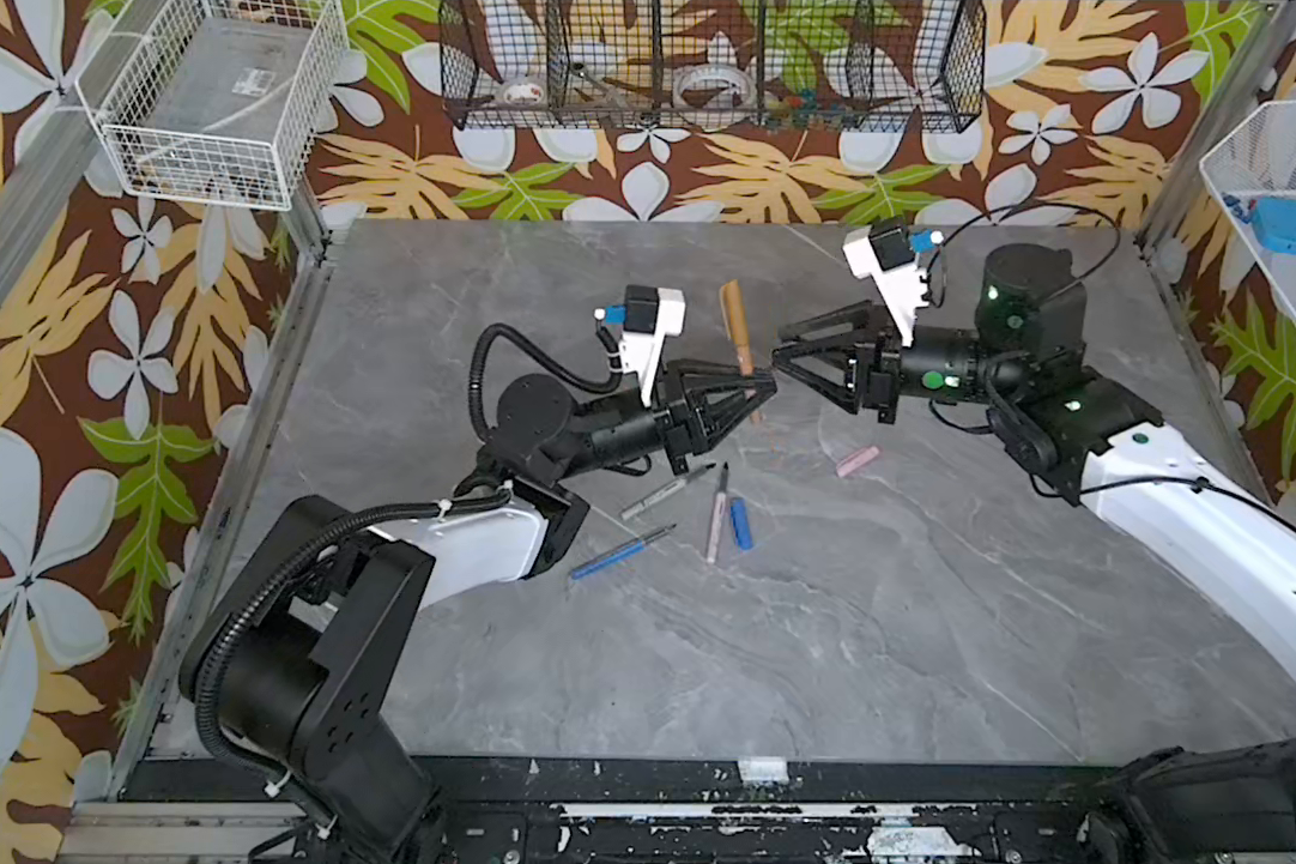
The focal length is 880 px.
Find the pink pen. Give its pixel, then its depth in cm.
(716, 541), 94.0 cm
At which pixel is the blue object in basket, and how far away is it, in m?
(1288, 227), 0.871 m
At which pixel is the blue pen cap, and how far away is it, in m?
(739, 511), 0.963 m
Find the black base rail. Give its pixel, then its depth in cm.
(647, 833), 77.3 cm
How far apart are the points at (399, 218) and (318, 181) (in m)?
0.116
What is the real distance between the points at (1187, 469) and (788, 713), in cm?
45.8
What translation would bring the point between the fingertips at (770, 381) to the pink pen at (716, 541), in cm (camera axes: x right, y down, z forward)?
-3.9, 18.4, 20.2
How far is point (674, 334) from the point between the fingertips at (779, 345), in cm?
8.9
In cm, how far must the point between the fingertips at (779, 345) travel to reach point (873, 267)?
11.0
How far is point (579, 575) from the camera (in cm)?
91.9
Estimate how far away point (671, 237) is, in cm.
124.5
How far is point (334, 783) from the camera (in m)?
0.535
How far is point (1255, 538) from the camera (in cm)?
49.4
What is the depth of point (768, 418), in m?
1.047
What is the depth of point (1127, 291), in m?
1.177
